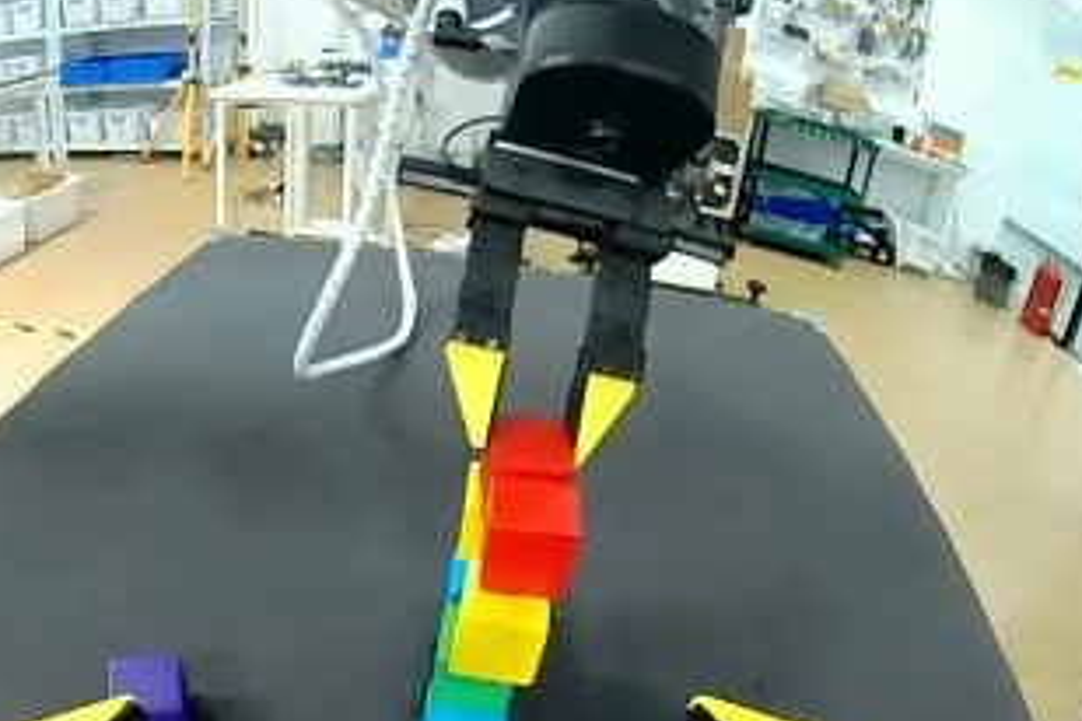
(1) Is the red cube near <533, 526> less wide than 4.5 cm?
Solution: yes
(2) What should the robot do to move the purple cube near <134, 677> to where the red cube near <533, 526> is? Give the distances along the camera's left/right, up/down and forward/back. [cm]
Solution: right 15.3 cm, up 6.7 cm, back 3.4 cm
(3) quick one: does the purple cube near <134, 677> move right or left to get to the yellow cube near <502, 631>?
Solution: right
